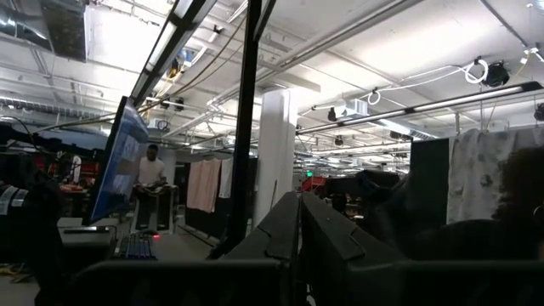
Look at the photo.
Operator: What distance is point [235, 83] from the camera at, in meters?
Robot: 4.381
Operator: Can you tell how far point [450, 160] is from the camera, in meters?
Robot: 2.253
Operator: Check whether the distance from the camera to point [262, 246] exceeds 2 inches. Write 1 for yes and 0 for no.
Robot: 1
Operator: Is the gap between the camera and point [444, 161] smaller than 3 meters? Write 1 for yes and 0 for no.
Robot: 1
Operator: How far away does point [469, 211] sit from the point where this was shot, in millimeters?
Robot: 2021
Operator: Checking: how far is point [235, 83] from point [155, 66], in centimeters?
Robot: 162.6
